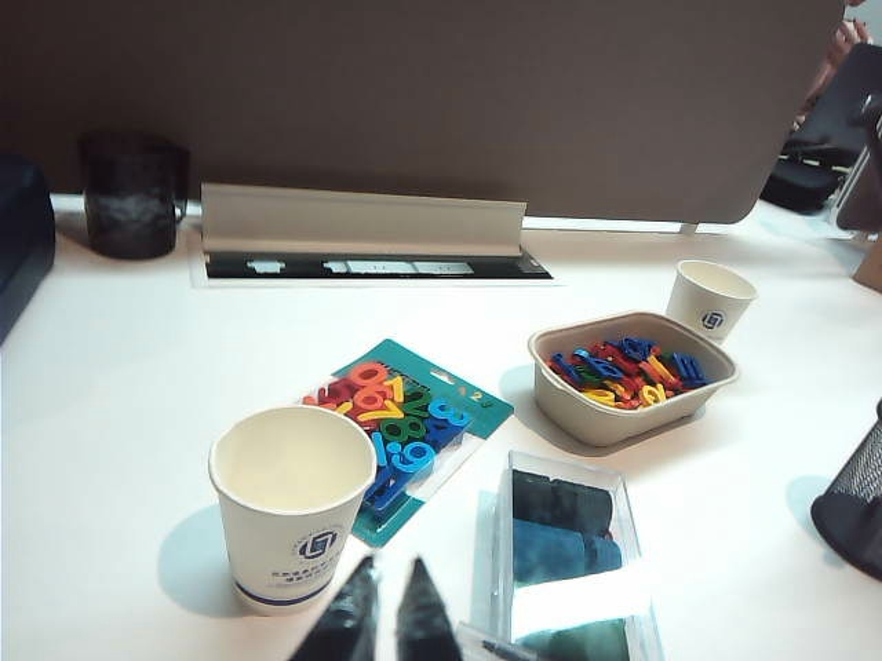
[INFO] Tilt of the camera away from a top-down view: 59 deg
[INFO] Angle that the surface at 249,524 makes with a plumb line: 8 deg
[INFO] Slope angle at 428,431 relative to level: 6 deg
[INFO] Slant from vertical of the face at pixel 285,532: 7 deg
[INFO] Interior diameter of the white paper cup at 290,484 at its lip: 7 cm
